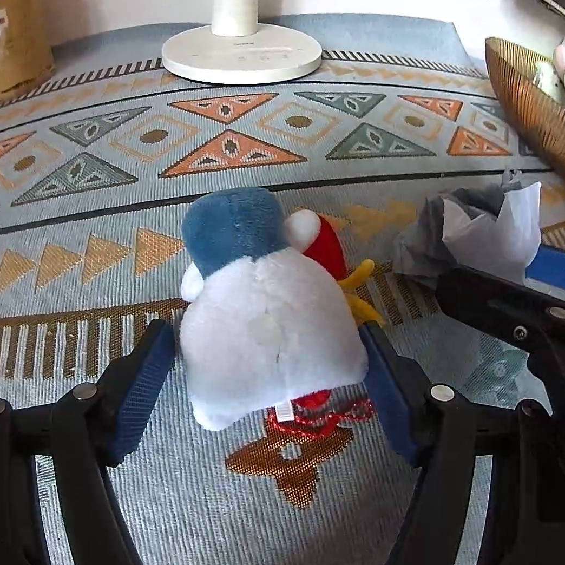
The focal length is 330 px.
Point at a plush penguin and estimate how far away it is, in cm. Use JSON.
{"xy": [265, 311], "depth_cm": 9.2}
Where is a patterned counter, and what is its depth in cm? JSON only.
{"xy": [49, 257], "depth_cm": 14.2}
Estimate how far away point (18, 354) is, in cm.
11.1
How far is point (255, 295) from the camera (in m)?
0.094
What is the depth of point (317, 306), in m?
0.095
